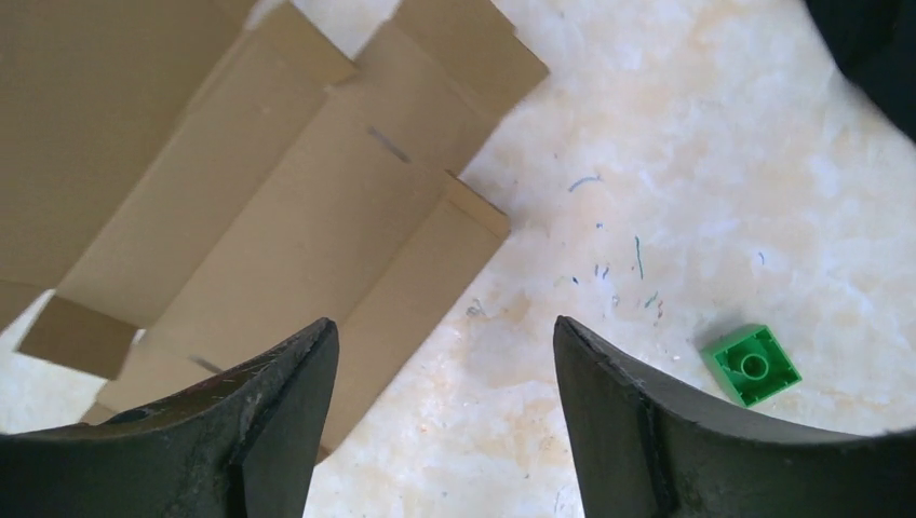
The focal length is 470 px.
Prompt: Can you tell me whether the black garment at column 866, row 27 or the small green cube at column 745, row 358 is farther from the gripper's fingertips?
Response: black garment

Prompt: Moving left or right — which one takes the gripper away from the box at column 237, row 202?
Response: right

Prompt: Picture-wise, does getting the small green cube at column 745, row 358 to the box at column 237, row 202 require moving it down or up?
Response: up

